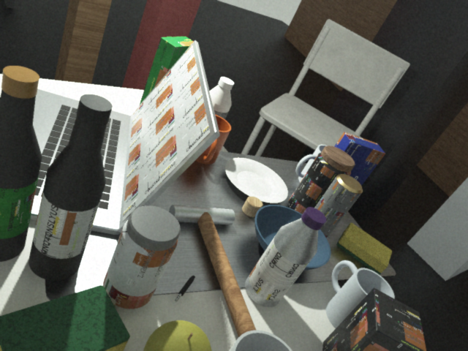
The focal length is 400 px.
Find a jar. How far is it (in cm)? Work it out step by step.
Pixel: (141, 256)
Edges: (116, 246), (164, 269)
Size in pixels = sqrt((164 - 116)^2 + (269 - 246)^2) = 53 px
Physical size: about 6.0 cm
Distance = focal length * physical size / size in pixels = 400 * 6.0 / 53 = 45.3 cm
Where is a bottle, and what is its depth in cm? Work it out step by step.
Pixel: (285, 259)
Edges: (270, 243), (303, 268)
Size in pixels = sqrt((303 - 270)^2 + (268 - 243)^2) = 41 px
Physical size: about 5.6 cm
Distance = focal length * physical size / size in pixels = 400 * 5.6 / 41 = 54.6 cm
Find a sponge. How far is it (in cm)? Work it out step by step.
Pixel: (365, 248)
Edges: (343, 233), (388, 264)
Size in pixels = sqrt((388 - 343)^2 + (264 - 233)^2) = 55 px
Physical size: about 10.0 cm
Distance = focal length * physical size / size in pixels = 400 * 10.0 / 55 = 72.7 cm
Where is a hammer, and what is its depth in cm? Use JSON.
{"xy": [219, 258], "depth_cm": 58.2}
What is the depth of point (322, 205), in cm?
73.2
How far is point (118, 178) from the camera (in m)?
0.649
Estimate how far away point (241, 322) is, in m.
0.510
